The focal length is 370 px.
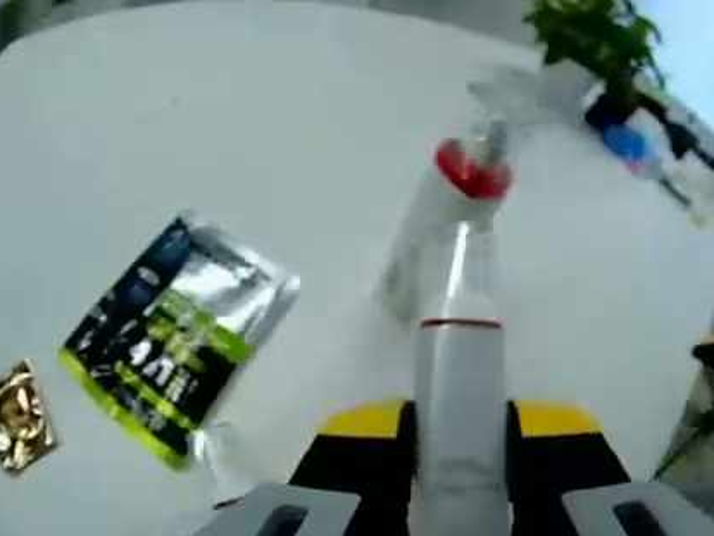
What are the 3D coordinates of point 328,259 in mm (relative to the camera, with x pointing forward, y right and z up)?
(290, -23, 7)

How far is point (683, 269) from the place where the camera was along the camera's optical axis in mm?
416

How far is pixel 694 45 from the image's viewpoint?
1026 mm

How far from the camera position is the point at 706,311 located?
359mm

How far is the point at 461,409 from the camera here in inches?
3.96

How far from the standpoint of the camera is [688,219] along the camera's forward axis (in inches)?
22.21

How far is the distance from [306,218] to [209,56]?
1.269 ft

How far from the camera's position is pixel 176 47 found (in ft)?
1.581

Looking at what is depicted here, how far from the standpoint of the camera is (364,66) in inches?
22.38

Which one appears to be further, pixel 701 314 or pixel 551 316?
pixel 701 314

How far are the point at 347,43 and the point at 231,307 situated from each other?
608mm

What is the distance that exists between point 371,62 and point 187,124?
0.380m

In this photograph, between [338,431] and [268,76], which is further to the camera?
[268,76]

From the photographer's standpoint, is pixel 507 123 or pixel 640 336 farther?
pixel 640 336

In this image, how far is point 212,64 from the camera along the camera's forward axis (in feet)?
1.517

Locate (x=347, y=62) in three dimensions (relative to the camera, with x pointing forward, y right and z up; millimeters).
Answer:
(561, -32, 347)

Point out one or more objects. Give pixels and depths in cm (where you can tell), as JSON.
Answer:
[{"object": "white table", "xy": [206, 130], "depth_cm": 35.9}, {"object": "potted plant", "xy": [601, 37], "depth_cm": 57.9}, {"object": "white pump bottle", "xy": [456, 211], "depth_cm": 18.7}, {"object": "small gold packet", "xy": [16, 416]}]

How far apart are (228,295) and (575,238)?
38.6 cm
